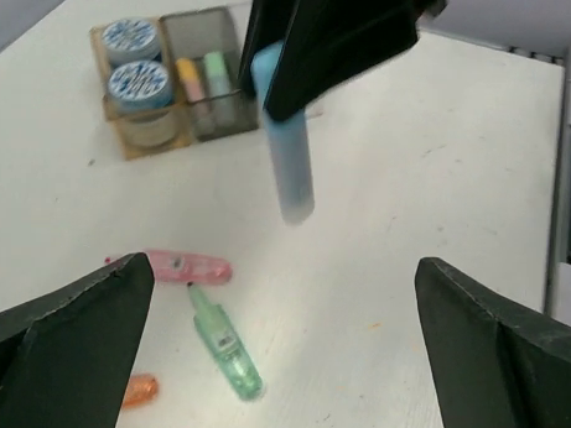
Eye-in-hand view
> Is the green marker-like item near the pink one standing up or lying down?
Lying down
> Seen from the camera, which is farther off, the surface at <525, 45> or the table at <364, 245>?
The surface at <525, 45>
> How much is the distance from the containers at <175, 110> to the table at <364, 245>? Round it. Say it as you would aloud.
Twenty-four centimetres
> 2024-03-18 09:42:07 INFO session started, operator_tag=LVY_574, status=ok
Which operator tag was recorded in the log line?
The recorded operator tag is LVY_574.
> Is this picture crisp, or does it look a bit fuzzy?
The picture looks soft and somewhat blurry.
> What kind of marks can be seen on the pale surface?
The pale surface has small scattered specks and smudges on it.
